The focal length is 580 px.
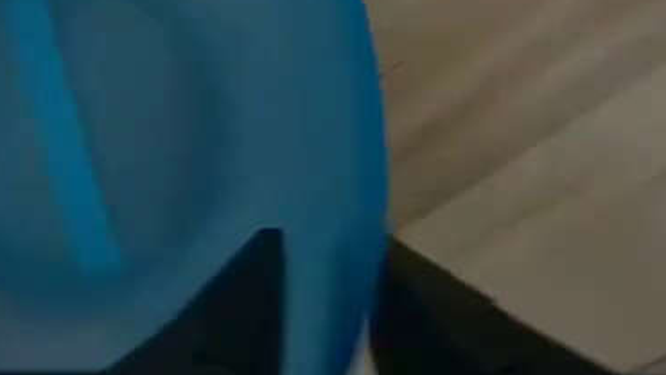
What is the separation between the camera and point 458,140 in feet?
0.45

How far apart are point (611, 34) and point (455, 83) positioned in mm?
35

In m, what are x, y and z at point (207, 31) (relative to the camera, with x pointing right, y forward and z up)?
(-0.030, 0.136, 0.038)

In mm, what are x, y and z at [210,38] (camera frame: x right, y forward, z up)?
(-30, 137, 36)

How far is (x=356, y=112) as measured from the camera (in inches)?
5.27

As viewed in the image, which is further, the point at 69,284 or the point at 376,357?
the point at 69,284

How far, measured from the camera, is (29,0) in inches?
5.52

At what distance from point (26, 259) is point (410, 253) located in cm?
11.2

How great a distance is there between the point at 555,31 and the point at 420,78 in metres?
0.03

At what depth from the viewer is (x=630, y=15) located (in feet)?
0.43

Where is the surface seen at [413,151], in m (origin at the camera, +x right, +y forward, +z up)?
(0.019, 0.139, 0.009)

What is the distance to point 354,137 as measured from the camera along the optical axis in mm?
135

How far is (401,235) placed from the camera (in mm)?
143

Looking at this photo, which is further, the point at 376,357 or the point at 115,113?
the point at 115,113

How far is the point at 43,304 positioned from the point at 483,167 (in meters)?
0.12

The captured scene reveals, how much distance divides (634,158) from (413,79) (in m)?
0.05

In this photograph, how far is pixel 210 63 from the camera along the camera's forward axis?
0.14 metres

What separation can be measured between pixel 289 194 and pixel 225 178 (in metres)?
0.02

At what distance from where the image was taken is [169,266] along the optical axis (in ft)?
0.49

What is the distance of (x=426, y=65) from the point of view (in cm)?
13.6

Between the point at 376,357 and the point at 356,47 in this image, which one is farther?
the point at 356,47
